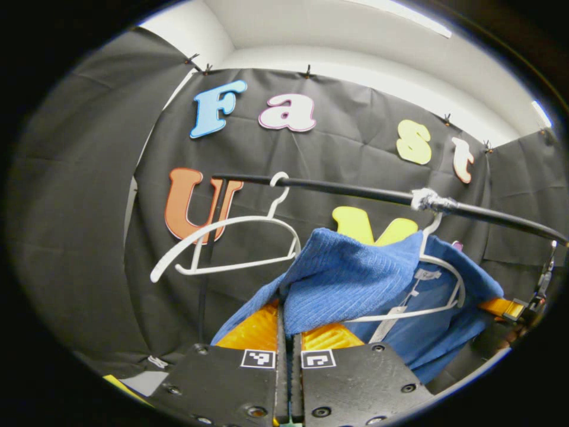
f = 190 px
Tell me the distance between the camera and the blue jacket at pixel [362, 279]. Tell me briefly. Approximately 11.0 cm.
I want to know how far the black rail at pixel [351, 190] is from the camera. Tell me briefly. I'd estimate 22.9 cm.
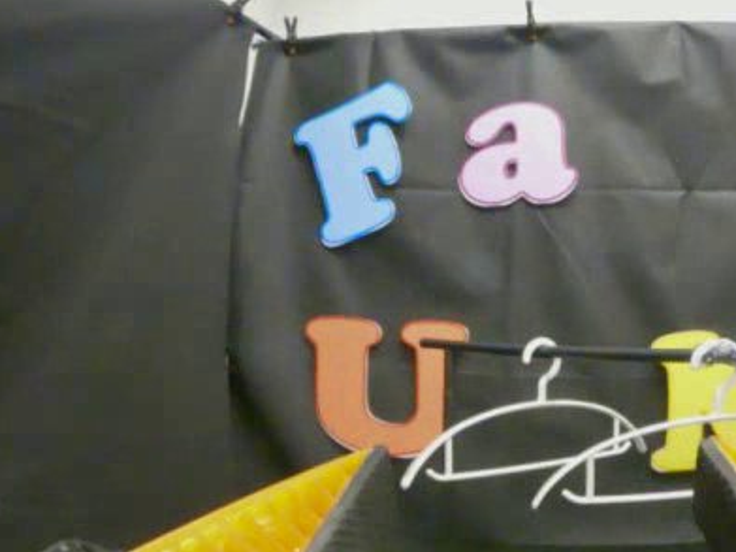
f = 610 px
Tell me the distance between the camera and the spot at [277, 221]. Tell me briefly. Approximately 116.8 cm.
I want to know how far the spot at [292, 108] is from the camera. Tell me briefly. I'd estimate 122.2 cm.
